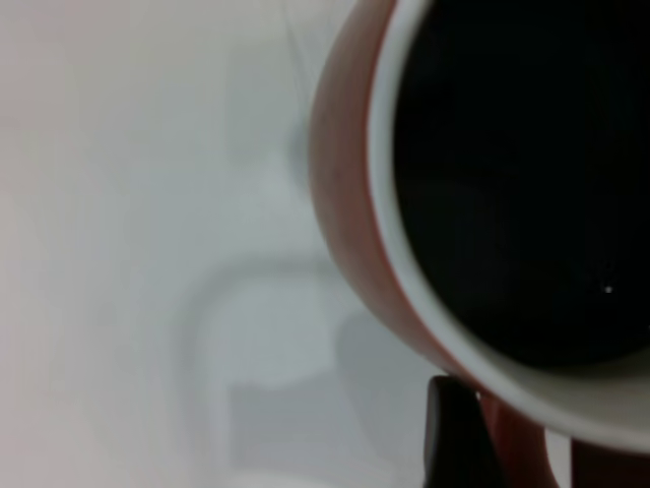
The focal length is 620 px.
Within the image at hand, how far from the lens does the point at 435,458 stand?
0.298ft

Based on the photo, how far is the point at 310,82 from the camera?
187 mm

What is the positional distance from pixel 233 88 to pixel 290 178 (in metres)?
0.03

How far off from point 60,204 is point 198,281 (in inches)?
1.83

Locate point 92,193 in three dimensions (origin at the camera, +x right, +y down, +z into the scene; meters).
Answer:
(-0.068, -0.017, 0.186)

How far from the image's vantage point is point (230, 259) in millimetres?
192

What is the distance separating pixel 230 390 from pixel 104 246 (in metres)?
0.06

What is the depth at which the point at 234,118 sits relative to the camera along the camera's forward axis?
7.35 inches

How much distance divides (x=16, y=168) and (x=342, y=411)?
0.408 feet

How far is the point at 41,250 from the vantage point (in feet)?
0.61

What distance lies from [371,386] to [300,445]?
0.098ft

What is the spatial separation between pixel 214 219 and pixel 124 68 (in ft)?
0.17

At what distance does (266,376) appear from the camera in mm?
197

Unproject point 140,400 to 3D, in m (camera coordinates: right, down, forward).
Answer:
(-0.056, 0.047, 0.195)

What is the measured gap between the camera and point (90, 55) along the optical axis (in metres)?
0.18

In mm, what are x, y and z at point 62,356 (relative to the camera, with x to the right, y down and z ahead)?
(-79, 33, 192)

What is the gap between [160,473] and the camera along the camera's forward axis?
198 millimetres

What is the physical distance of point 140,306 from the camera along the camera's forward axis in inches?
7.53
